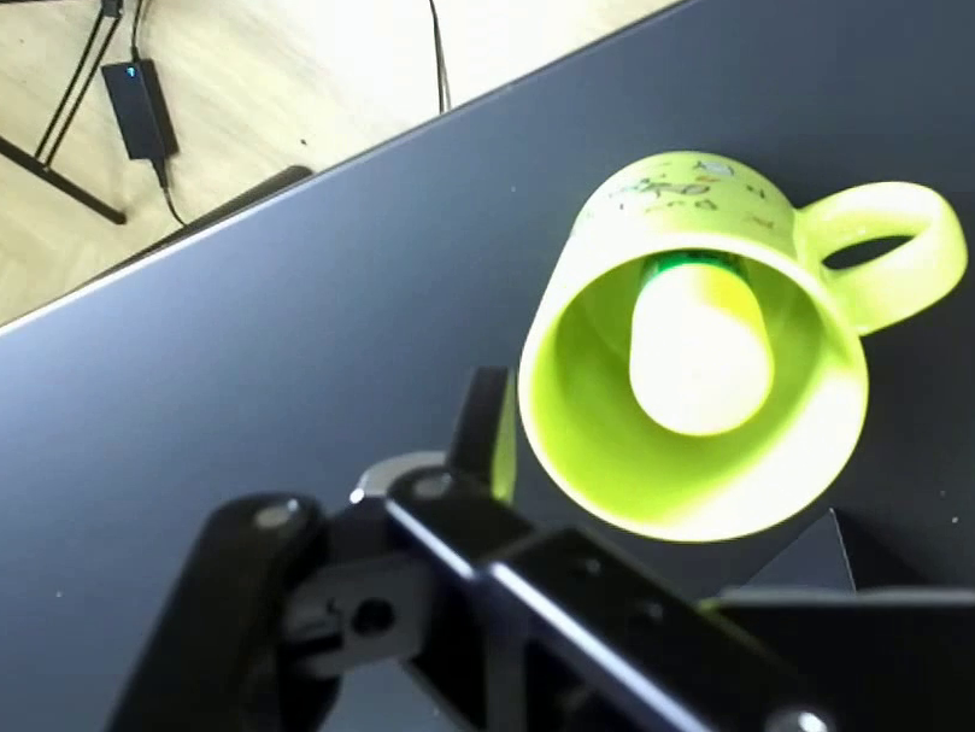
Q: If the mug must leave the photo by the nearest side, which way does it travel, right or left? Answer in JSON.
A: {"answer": "right"}
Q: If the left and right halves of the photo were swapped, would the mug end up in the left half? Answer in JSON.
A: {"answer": "yes"}
